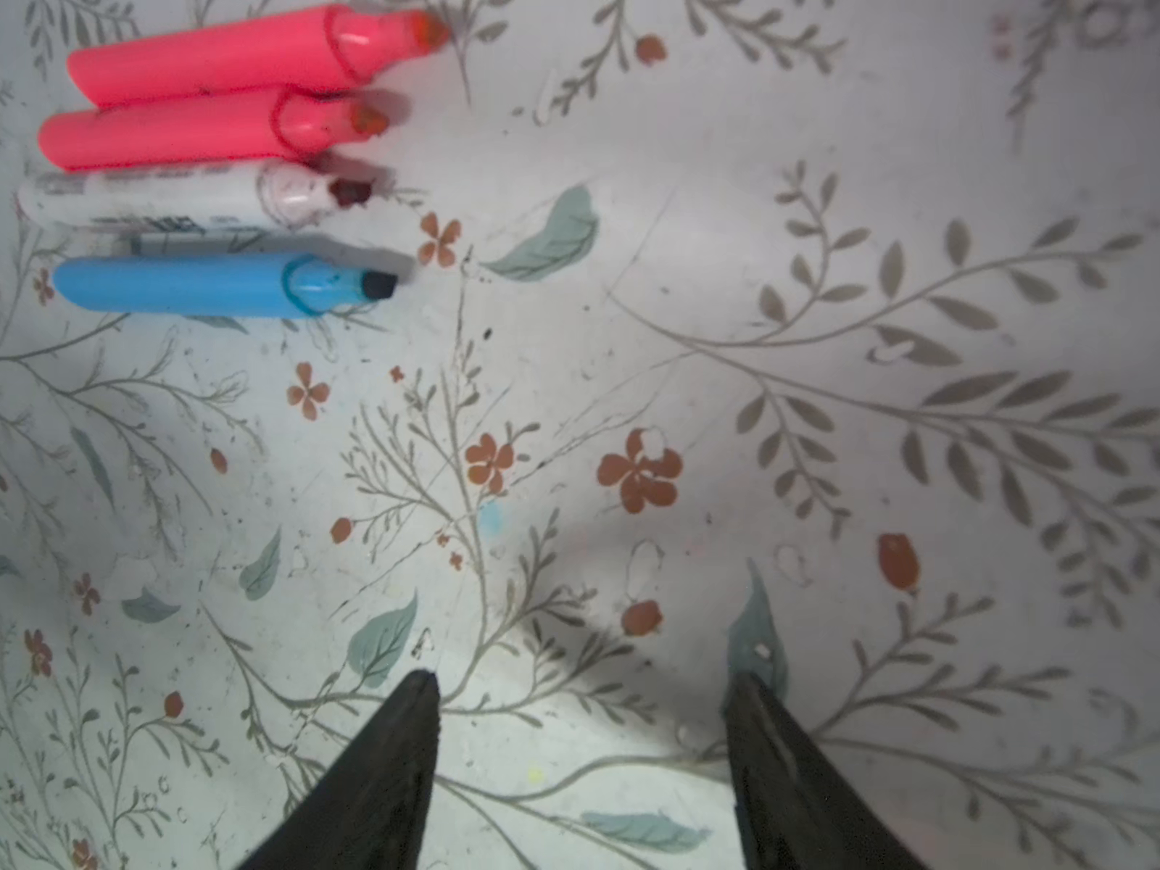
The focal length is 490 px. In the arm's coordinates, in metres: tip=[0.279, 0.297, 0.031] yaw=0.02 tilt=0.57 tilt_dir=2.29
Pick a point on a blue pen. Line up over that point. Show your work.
Blue pen: pixel (227, 285)
Where the gripper would land: (601, 664)
Error right in the picture ≈ -0.090 m
Error up in the picture ≈ 0.082 m
Picture right, in the arm's axes = (cos(yaw), sin(yaw)) = (cos(0.02), sin(0.02)) = (1.000, 0.020)
Picture up, in the arm's axes = (-sin(yaw), cos(yaw)) = (-0.020, 1.000)
Move = error right · picture right + error up · picture up = -0.090 · (1.000, 0.020) + 0.082 · (-0.020, 1.000) = (-0.092, 0.080) m
New position = tip + move = (0.279, 0.297) + (-0.092, 0.080) = (0.187, 0.377) m
Length of the move = √((-0.092)² + 0.080²) = 0.122 m
Lined up before the move (within 0.02 m)? 0.122 ≥ 0.02, so no
